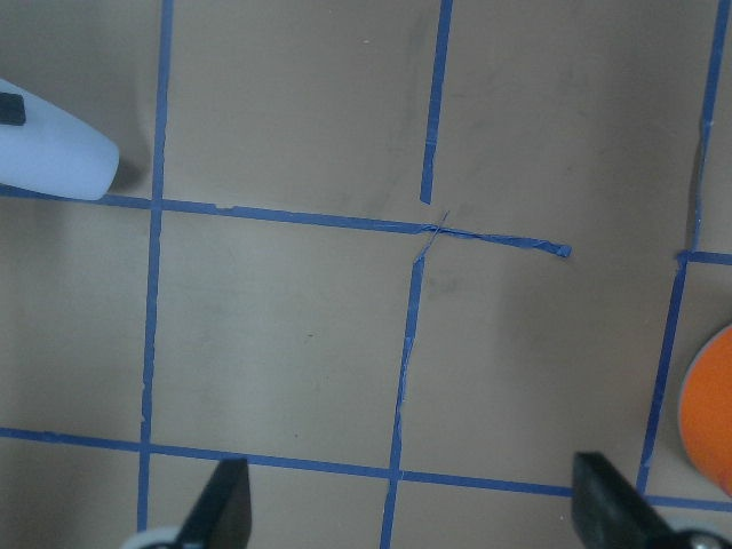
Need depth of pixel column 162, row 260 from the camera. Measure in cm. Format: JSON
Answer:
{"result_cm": 49.0}
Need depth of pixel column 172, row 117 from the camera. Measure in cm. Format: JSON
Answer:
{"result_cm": 47.2}
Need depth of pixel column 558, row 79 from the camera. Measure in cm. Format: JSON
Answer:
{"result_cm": 45.7}
